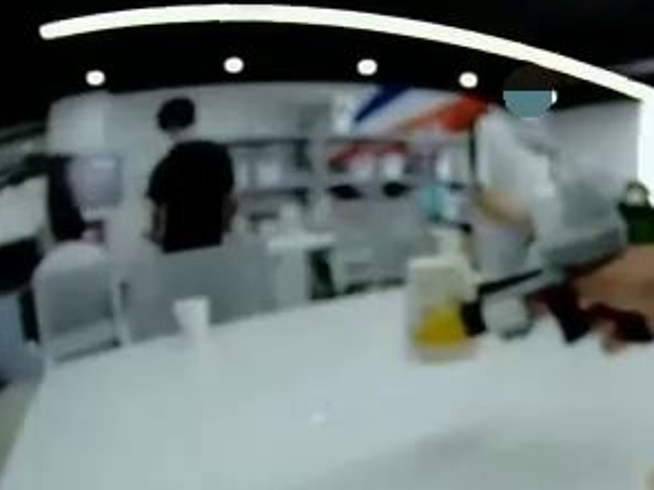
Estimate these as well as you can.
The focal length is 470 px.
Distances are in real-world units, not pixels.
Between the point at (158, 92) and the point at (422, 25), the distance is 289.6 centimeters.
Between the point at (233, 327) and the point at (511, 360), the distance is 65.6 centimeters.
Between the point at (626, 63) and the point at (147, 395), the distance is 585.3 centimeters.
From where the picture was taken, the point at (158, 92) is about 493.3 centimeters away.
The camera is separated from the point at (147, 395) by 70.1 centimeters.
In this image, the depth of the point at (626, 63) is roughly 454.9 centimeters.
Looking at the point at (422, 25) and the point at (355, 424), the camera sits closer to the point at (355, 424).
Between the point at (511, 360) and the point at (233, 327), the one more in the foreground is the point at (511, 360).
